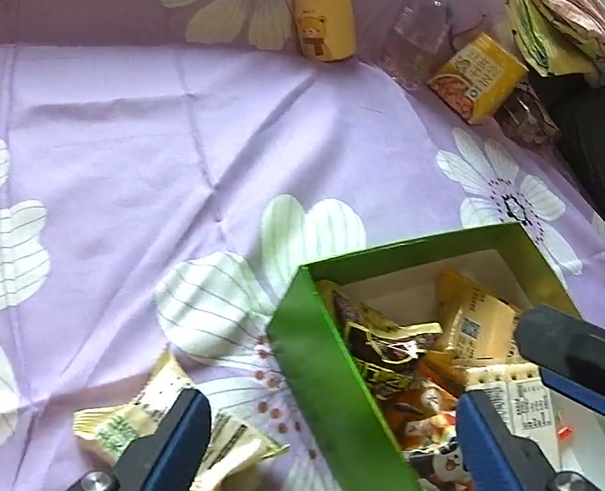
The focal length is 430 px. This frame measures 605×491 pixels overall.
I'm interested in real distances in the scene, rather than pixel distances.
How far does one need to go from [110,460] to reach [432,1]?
566 mm

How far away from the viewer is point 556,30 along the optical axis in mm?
563

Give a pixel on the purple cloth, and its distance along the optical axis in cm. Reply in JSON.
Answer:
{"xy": [92, 165], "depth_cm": 28.9}

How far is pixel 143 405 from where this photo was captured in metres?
0.187

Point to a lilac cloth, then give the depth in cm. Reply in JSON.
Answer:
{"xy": [127, 144], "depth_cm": 31.1}

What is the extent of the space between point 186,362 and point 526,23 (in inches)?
26.53

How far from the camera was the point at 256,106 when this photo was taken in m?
0.385

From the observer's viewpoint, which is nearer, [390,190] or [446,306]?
[446,306]

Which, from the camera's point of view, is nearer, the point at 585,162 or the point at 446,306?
the point at 446,306

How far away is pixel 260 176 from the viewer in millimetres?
331

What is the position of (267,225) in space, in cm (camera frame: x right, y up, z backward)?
(-2.5, 1.4, -30.1)

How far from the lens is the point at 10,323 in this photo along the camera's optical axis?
0.675ft

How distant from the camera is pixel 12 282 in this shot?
22.0 cm

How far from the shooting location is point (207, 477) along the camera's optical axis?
174 mm

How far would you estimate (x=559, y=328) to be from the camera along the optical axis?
0.389ft

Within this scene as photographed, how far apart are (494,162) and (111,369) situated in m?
0.507

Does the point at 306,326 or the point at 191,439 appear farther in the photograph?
the point at 306,326

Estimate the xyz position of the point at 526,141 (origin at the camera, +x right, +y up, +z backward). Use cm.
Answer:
(34.6, 17.2, -59.9)

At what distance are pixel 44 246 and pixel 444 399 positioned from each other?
10.36 inches

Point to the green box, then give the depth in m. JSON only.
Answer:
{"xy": [373, 459], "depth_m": 0.181}
